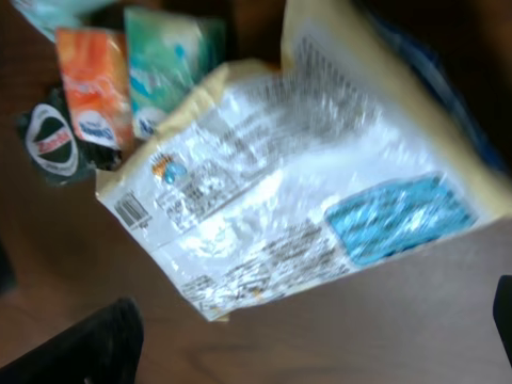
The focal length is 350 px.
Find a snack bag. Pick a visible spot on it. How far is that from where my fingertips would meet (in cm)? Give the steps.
Where the fingertips would meet: pixel (306, 317), depth ~ 9.5 cm
Snack bag: pixel (91, 48), depth ~ 20.7 cm
Forward = object depth - fingertip depth = 20.7 - 9.5 = 11.2 cm
Right of the fingertips ~ -13.0 cm
Down from the fingertips ~ -12.0 cm
Distance = sqrt(forward**2 + right**2 + down**2) = sqrt(11.2**2 + (-13.0)**2 + (-12.0)**2) = 20.9 cm
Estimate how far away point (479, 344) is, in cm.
18.7
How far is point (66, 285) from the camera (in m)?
0.400
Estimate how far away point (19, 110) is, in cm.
32.0
